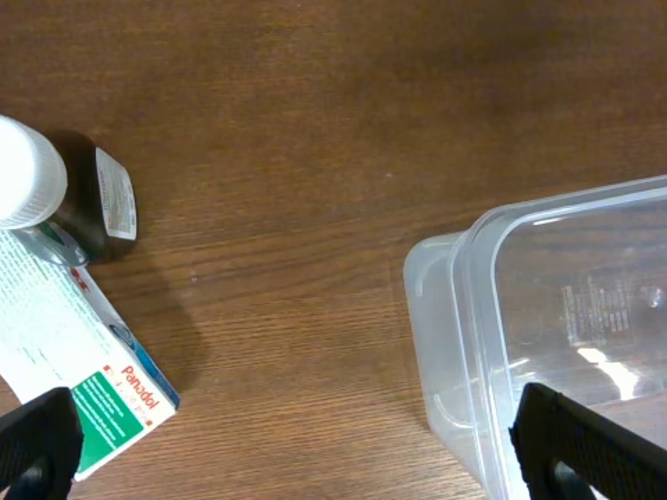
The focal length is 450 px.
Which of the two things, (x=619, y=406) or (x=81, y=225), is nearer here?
(x=81, y=225)

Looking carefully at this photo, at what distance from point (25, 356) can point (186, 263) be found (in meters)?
0.08

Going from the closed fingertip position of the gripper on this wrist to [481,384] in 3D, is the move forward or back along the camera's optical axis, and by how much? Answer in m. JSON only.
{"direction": "forward", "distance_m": 0.057}

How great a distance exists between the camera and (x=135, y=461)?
220 millimetres

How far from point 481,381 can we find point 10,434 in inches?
5.14

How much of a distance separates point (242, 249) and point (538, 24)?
21.6 cm

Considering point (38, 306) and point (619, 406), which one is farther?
point (619, 406)

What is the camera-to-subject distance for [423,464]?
250mm

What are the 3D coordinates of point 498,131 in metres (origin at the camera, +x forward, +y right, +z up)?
(0.264, 0.093, 0.068)

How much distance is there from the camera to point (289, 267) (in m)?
0.24

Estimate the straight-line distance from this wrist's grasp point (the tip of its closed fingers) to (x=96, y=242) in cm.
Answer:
11.8

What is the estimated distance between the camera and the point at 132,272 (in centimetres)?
22.2

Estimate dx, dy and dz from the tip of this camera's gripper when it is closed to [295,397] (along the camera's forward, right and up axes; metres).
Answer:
(0.142, -0.013, -0.044)

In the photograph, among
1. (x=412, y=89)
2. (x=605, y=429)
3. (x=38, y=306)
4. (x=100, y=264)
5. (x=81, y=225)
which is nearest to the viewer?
(x=605, y=429)

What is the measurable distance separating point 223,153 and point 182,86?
4.0 centimetres

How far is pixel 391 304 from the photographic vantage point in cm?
24.8

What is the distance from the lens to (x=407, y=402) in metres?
0.25

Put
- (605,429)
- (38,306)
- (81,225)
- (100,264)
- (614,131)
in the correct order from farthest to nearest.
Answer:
(614,131)
(100,264)
(38,306)
(81,225)
(605,429)

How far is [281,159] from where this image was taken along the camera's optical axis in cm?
23.9

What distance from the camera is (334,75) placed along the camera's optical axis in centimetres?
24.6

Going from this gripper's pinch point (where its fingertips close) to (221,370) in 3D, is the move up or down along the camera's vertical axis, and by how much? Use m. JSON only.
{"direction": "down", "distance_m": 0.028}

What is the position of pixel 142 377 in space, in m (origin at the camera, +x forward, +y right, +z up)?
(0.195, -0.085, -0.057)

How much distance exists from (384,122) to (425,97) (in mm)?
29

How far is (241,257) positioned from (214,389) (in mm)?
69

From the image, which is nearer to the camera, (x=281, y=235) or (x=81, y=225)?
(x=81, y=225)

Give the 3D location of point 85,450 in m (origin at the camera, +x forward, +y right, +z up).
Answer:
(0.189, -0.109, -0.088)

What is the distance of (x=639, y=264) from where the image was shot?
10.92 inches
